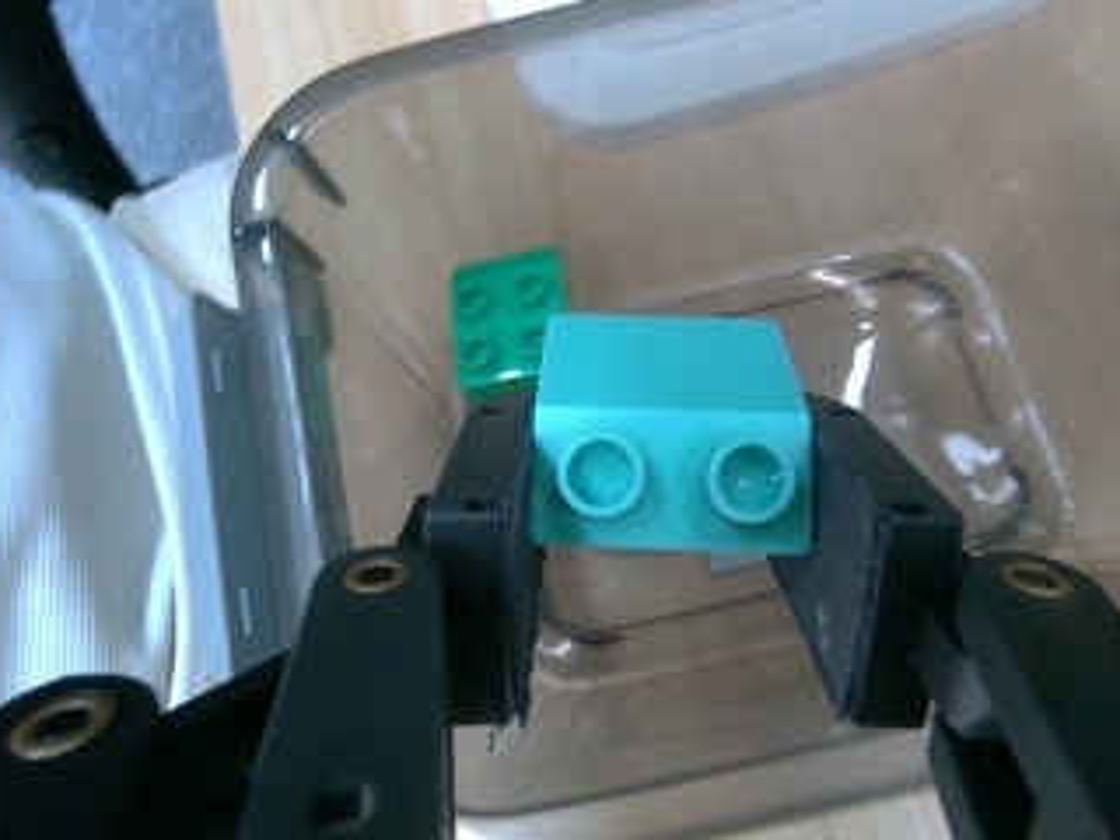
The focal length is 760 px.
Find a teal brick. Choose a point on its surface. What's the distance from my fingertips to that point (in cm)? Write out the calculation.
Where the fingertips would meet: at (643, 462), depth ≈ 11.2 cm
Teal brick: at (670, 414), depth ≈ 9.4 cm
Ahead = object depth − fingertip depth = 9.4 − 11.2 = -1.8 cm
Right of the fingertips ≈ 0.2 cm
Down from the fingertips ≈ -0.7 cm
Straight-line distance = √(ahead² + right² + down²) = √((-1.8)² + 0.2² + (-0.7)²) = 1.9 cm
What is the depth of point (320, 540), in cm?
15.6
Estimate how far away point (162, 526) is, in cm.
29.2
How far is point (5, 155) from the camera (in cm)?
48.9
